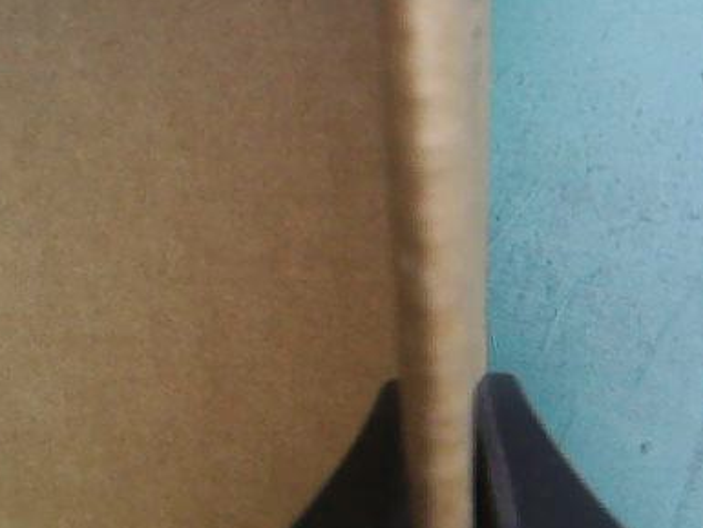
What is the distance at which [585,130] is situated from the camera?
0.416 metres

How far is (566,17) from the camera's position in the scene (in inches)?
17.12

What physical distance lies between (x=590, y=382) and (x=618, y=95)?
0.452ft

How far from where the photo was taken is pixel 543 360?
0.390 meters

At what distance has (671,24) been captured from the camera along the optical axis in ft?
1.386

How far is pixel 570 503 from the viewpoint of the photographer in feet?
0.290

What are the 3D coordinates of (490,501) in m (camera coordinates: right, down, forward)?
(0.014, 0.023, 0.090)

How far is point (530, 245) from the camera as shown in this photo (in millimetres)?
406

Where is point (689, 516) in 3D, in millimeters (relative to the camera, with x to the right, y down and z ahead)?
(136, 101, 360)

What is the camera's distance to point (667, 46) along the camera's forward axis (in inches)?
16.50

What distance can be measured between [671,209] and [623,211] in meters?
0.021

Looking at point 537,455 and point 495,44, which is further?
point 495,44

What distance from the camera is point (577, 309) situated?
39.3cm

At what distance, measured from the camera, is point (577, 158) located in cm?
41.3

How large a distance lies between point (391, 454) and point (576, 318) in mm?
309

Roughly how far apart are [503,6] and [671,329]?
0.181 m

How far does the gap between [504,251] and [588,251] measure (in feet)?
0.124

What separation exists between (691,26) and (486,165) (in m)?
0.122

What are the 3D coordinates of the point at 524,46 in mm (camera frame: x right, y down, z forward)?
(85, -107, 435)
